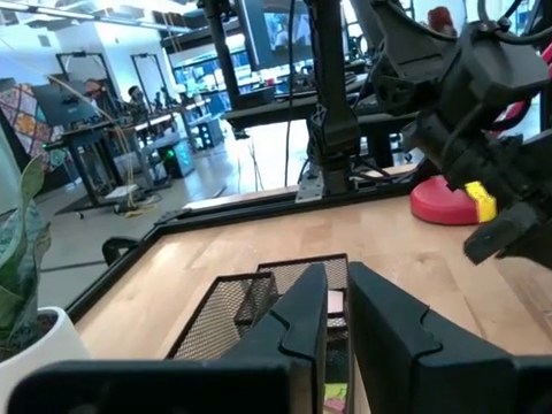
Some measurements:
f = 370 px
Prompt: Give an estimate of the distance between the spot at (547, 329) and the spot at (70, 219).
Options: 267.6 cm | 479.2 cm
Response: 479.2 cm

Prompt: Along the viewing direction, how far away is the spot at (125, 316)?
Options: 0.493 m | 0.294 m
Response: 0.493 m

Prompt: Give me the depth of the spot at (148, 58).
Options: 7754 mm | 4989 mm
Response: 4989 mm

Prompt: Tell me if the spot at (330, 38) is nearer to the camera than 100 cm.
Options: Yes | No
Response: Yes

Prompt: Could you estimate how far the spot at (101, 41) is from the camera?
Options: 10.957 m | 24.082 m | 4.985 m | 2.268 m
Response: 4.985 m

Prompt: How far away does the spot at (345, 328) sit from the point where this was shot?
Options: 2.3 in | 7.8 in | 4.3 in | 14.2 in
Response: 14.2 in

